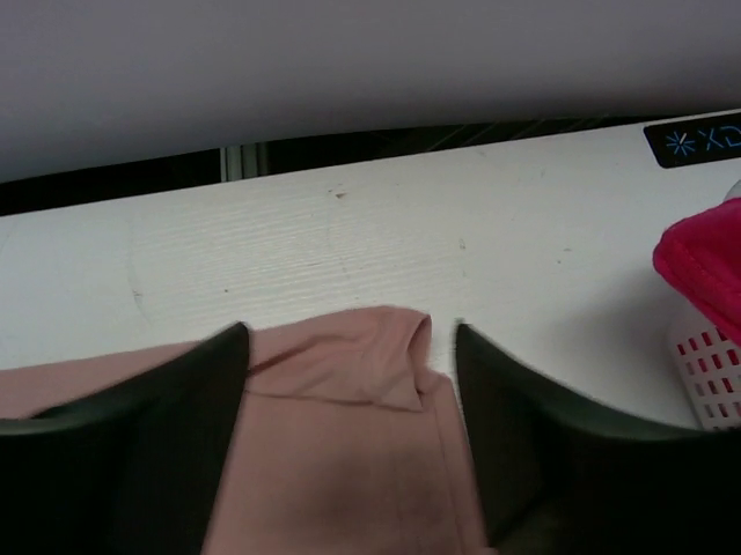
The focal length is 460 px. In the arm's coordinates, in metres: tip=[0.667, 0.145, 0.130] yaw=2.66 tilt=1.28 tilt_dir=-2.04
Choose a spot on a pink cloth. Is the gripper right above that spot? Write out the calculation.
Pink cloth: at (349, 461)
Spot straight below the gripper: (364, 388)
Error right in the image ≈ -0.007 m
Error up in the image ≈ -0.036 m
Image right, in the arm's axes = (cos(yaw), sin(yaw)) = (cos(2.66), sin(2.66)) = (-0.886, 0.463)
Image up, in the arm's axes = (-sin(yaw), cos(yaw)) = (-0.463, -0.886)
Move = error right · image right + error up · image up = -0.007 · (-0.886, 0.463) + (-0.036) · (-0.463, -0.886) = (0.023, 0.029) m
Target = tip + move = (0.667, 0.145) + (0.023, 0.029) = (0.690, 0.174) m
Length of the move = √(0.023² + 0.029²) = 0.037 m
Lined up (within 0.02 m)? 0.037 ≥ 0.02, so no
